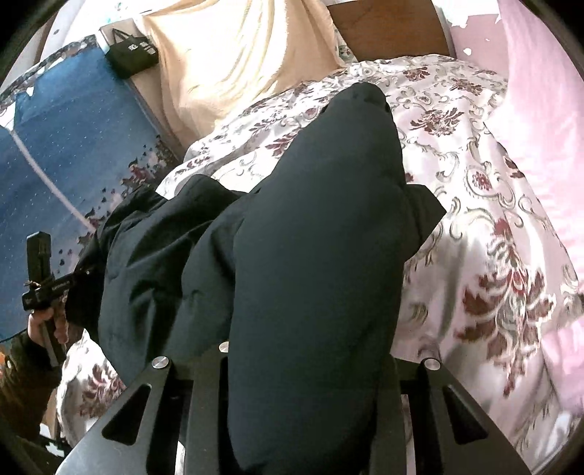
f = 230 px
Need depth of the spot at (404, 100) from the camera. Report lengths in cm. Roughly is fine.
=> 48
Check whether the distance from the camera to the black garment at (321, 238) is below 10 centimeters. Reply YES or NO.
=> YES.
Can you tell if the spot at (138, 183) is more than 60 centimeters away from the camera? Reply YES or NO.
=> YES.
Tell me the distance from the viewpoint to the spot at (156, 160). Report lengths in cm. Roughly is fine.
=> 110
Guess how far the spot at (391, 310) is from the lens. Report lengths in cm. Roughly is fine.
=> 6
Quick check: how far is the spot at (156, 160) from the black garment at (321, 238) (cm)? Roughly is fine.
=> 143
